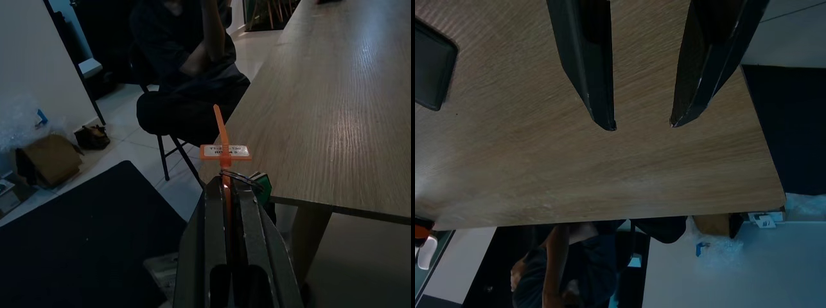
Q: Which is farther out, pixel (165, 89) or the keys at (262, 188)?
A: pixel (165, 89)
Q: Which is farther out, pixel (155, 66) or pixel (365, 122)?
A: pixel (155, 66)
Q: Which is farther out, pixel (205, 44) or pixel (398, 143)?
A: pixel (205, 44)
Q: Which is farther out, pixel (223, 145) or pixel (60, 130)?
A: pixel (60, 130)
